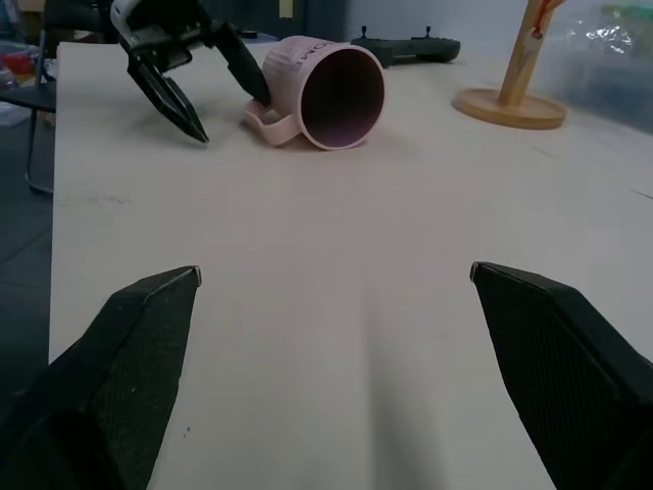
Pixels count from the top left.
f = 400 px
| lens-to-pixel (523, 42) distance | 42.2 cm. |
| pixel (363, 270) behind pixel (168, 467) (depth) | 8.8 cm. |
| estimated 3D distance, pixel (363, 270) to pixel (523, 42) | 36.8 cm. |
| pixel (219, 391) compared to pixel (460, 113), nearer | Pixel (219, 391). |
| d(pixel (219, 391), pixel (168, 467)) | 3.0 cm. |
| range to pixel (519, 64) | 43.6 cm. |
